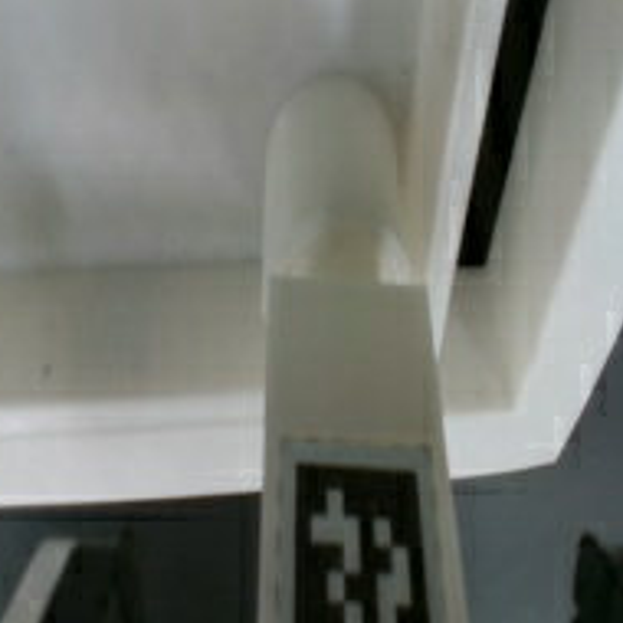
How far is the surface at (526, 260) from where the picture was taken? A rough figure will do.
13cm
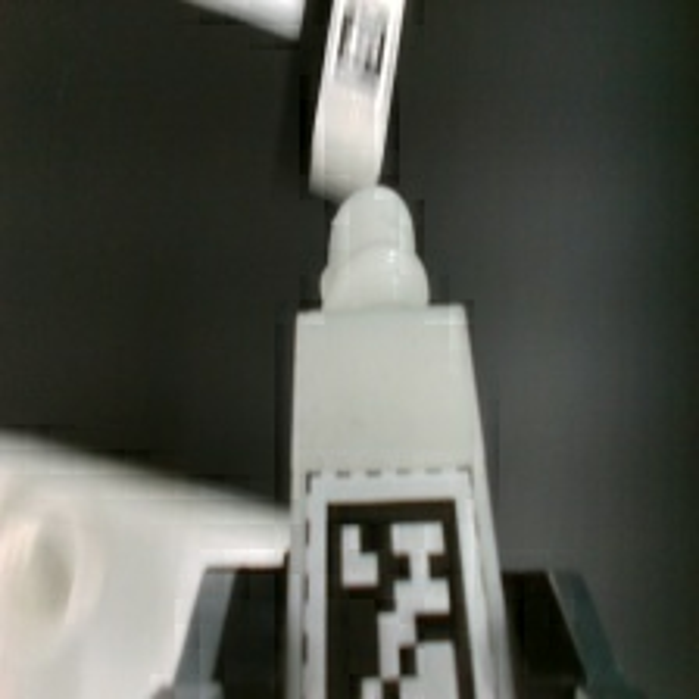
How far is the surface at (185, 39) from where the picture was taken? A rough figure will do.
24cm
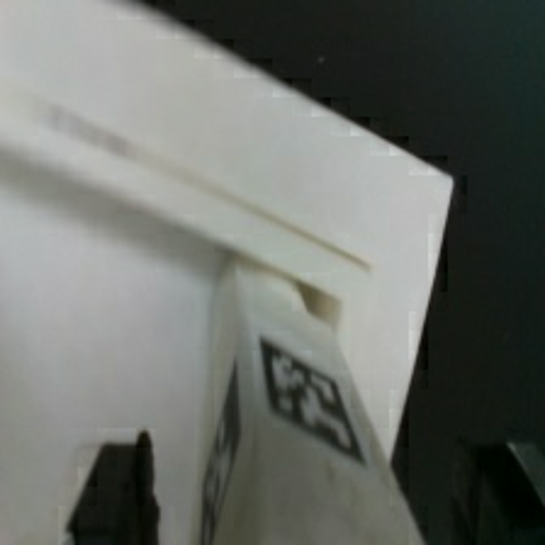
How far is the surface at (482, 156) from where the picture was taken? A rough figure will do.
14cm
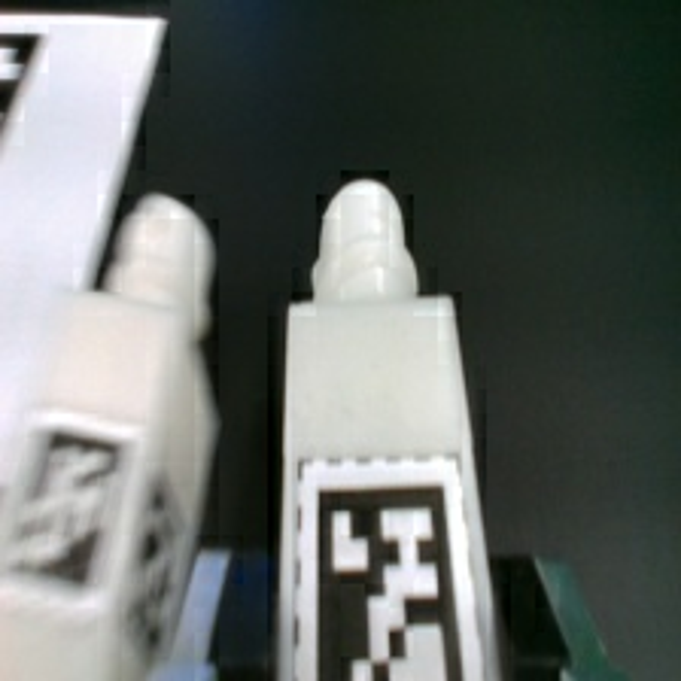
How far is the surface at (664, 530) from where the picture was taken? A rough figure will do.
12cm
